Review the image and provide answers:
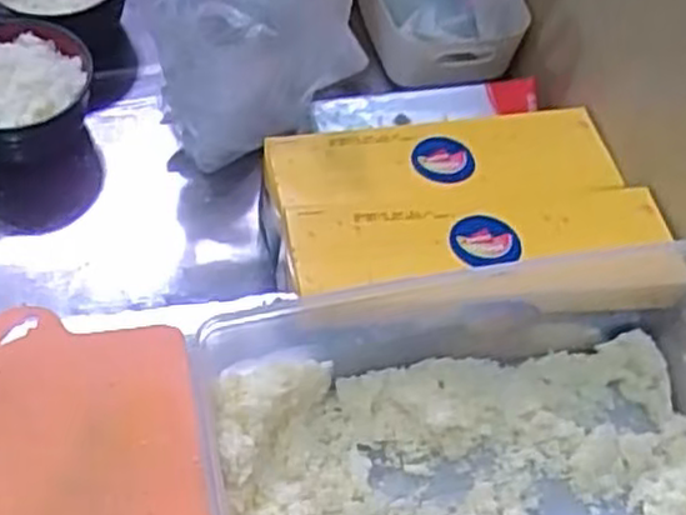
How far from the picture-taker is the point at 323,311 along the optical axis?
0.57 m

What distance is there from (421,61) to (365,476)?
1.399ft

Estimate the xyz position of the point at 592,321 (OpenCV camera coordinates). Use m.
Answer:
(0.178, 0.048, 0.645)

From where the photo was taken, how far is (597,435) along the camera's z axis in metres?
0.63

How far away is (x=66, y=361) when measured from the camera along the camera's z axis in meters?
0.61

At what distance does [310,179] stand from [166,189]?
169 mm

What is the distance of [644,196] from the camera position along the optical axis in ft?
2.19

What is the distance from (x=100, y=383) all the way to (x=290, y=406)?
14.7cm

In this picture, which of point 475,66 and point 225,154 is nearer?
point 225,154

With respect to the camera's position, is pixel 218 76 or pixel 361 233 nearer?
pixel 361 233

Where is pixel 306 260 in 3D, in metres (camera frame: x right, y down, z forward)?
(-0.027, 0.003, 0.610)

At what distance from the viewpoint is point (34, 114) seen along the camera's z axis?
27.63 inches

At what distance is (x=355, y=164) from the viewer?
0.70 meters

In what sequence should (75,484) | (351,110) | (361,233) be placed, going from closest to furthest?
(75,484)
(361,233)
(351,110)

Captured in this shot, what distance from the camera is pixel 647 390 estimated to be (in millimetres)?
652

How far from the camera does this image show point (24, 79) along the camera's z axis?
0.72m

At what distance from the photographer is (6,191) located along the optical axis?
729 mm

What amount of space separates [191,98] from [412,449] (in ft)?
1.11

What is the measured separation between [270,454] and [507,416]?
18.1 centimetres

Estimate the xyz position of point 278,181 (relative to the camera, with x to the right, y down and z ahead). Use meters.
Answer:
(-0.055, -0.061, 0.699)

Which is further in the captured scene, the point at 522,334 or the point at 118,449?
the point at 522,334

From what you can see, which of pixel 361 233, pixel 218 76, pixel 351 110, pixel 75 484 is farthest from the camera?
pixel 351 110

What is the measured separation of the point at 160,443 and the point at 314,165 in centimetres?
25.8
